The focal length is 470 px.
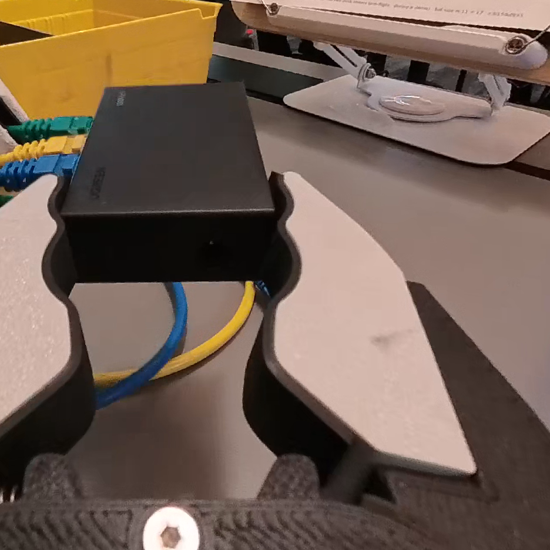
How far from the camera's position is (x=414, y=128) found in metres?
0.47

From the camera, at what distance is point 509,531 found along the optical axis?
0.218 feet

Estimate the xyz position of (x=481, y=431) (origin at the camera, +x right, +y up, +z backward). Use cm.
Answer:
(2.6, -2.0, -7.6)

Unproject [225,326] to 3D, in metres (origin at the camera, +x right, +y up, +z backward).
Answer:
(-0.027, -0.023, -0.237)

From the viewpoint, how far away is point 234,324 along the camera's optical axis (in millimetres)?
239

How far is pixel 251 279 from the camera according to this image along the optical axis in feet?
0.42

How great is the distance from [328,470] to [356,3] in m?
0.39

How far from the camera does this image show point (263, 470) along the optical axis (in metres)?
0.20

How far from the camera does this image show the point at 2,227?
9.2cm

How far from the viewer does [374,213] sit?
0.35 metres

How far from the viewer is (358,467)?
7.1 centimetres

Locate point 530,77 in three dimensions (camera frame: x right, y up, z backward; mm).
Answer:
(165, 137, -348)

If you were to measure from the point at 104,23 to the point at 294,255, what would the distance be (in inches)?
22.26

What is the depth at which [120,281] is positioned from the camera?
0.406 ft
